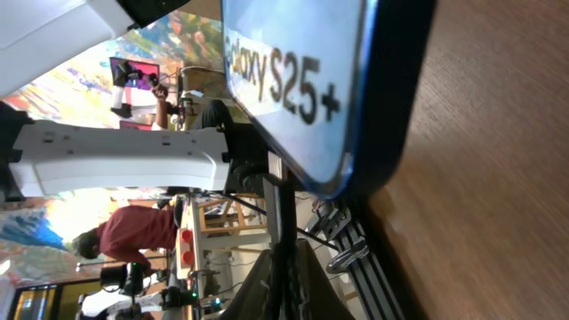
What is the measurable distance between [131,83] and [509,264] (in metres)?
2.353

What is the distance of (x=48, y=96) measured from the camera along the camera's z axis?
2.071 meters

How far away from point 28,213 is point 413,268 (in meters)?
3.884

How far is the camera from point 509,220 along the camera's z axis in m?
0.217

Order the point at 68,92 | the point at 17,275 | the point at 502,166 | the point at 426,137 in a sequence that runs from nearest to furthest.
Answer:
the point at 502,166
the point at 426,137
the point at 68,92
the point at 17,275

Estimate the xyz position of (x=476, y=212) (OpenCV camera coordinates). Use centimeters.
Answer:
(16.3, 4.5, 23.9)

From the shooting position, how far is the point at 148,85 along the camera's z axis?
6.921ft

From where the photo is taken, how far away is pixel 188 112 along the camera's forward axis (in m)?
1.917

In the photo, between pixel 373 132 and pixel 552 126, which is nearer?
pixel 373 132

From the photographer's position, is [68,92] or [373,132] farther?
[68,92]

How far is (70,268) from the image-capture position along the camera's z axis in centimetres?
355.1

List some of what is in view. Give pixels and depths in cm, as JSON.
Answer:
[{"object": "held plug", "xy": [284, 221], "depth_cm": 8.9}]

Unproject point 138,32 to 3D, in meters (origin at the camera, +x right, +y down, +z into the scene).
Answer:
(-0.978, -0.864, 1.950)

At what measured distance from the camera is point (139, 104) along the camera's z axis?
2.158 metres

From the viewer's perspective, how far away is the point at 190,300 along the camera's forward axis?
3.867 ft

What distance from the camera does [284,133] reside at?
0.051 m

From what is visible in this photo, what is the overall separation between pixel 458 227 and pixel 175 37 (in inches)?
85.76
